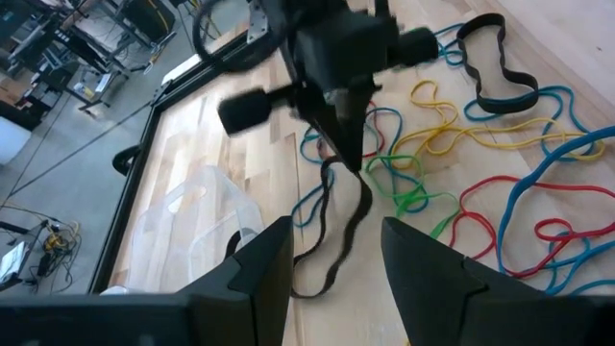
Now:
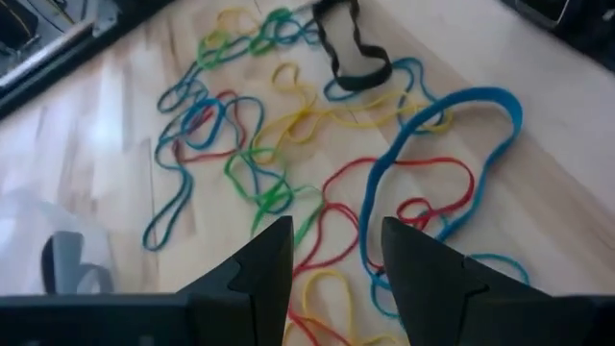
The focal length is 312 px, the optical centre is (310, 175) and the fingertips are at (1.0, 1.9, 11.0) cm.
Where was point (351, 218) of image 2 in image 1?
[486, 226]
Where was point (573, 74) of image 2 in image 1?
out of view
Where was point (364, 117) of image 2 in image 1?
[504, 139]
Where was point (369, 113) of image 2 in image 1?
[510, 136]
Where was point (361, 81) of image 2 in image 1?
[505, 105]
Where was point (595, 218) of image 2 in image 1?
out of view
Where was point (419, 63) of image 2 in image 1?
[570, 93]
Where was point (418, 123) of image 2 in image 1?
[565, 152]
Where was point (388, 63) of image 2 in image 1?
[536, 91]
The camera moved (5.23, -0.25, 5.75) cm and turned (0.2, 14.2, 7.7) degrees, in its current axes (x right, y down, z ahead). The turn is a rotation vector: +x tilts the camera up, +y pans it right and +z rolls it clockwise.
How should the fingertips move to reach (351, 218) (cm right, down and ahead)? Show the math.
In image 1: (486, 226)
Lens distortion: small
With the camera's turn undone = (486, 226) rotated by (-0.2, -14.2, -7.7) degrees = (400, 205)
Shift in x = 400 - 351 = 49 px
Pixels from centre = 400 - 310 = 90 px
Depth = (focal length · move right - pixels from centre · move ahead) / shift = (312 · 5.23 - 90 · 5.75) / 49 = (1631.76 - 517.5) / 49 = 1114.26 / 49 = 22.7 cm
Right of the camera = (x - centre x) · depth / focal length = (351 - 310) · 22.7 / 312 = 3.0 cm
Down from the camera = (y - centre y) · depth / focal length = (218 - 175) · 22.7 / 312 = 3.1 cm
Offset = (right, down, depth) - fingertips = (3.0, 3.1, 22.7) - (1.0, 1.9, 11.0) = (2.0, 1.2, 11.7) cm
If I closed now, would that point be between the fingertips? no
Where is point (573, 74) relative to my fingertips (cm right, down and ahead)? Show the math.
In image 1: out of view, so can't triangulate
Estimated depth ≈ 20.5 cm
Right of the camera ≈ 17.5 cm
Down from the camera ≈ -6.8 cm
Offset = (right, down, depth) - fingertips = (17.5, -6.8, 20.5) - (1.0, 1.9, 11.0) = (16.5, -8.7, 9.5) cm
If I closed now, would that point be between the fingertips? no
